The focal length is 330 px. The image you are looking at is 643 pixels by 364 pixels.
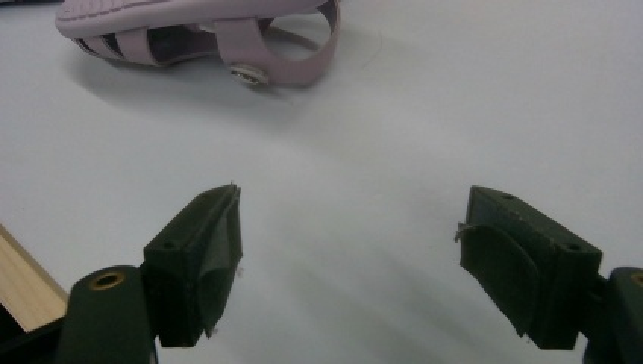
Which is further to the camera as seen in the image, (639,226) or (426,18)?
(426,18)

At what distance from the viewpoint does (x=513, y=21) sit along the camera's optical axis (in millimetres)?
226

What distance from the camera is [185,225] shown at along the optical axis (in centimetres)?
7.4

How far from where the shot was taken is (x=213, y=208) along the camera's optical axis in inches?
3.22

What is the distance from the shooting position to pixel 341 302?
125mm

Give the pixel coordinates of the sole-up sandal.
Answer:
(197, 29)

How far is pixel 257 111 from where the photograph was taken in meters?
0.181

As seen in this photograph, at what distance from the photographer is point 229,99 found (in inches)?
7.37

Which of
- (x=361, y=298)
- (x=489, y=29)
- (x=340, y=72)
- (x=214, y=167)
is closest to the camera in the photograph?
(x=361, y=298)

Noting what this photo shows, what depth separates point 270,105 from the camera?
18.4 cm

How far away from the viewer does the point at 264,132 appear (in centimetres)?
17.3

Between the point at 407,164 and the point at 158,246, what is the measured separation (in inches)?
4.80

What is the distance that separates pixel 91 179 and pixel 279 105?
10.0 cm

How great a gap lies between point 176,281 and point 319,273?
0.242 ft

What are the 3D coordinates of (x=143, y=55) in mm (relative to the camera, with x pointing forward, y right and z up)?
(175, -95, 68)

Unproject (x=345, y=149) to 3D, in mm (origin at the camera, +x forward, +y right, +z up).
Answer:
(165, 12, 16)

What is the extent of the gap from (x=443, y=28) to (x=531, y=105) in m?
0.082

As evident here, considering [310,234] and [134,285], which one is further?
[310,234]
